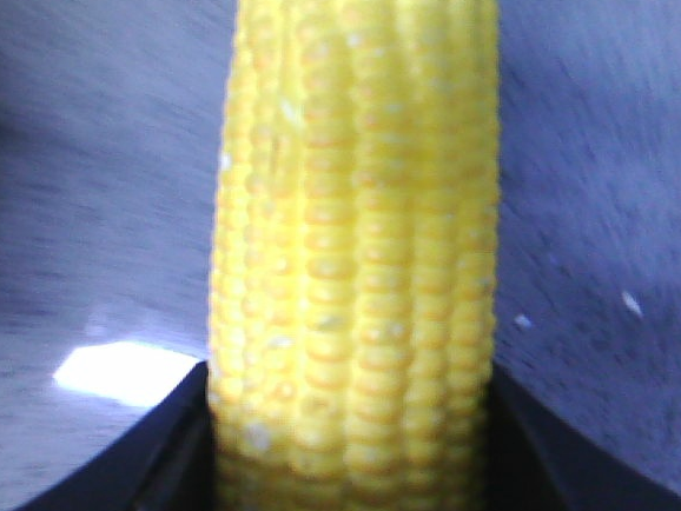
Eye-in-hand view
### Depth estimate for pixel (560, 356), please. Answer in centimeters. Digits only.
21.7

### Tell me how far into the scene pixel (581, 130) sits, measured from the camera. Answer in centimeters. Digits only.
21.7

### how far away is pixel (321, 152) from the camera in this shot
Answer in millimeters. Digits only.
77

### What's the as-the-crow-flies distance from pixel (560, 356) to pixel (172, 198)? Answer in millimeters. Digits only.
157

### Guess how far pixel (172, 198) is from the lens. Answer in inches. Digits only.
8.8

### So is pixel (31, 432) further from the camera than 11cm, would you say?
Yes

